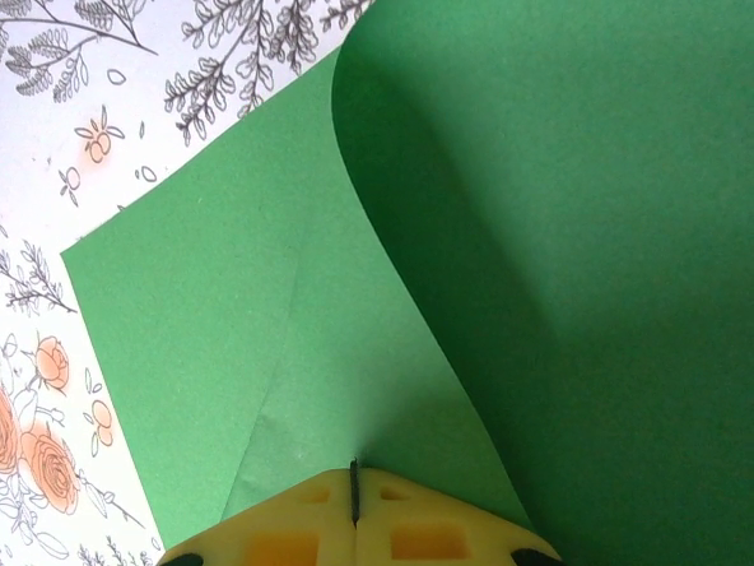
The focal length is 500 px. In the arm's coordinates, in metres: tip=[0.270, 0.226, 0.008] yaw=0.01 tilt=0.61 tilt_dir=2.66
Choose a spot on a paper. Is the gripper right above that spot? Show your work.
Paper: at (194, 306)
Going straight down, the gripper lands at: (359, 492)
Error right in the picture ≈ -0.042 m
Error up in the picture ≈ 0.033 m
Picture right, in the arm's axes = (cos(yaw), sin(yaw)) = (cos(0.01), sin(0.01)) = (1.000, 0.010)
Picture up, in the arm's axes = (-sin(yaw), cos(yaw)) = (-0.010, 1.000)
Move = error right × picture right + error up × picture up = -0.042 × (1.000, 0.010) + 0.033 × (-0.010, 1.000) = (-0.042, 0.033) m
Goal = tip + move = (0.270, 0.226) + (-0.042, 0.033) = (0.228, 0.259) m
Length of the move = √((-0.042)² + 0.033²) = 0.053 m
Lined up (within 0.02 m)? 0.053 ≥ 0.02, so no
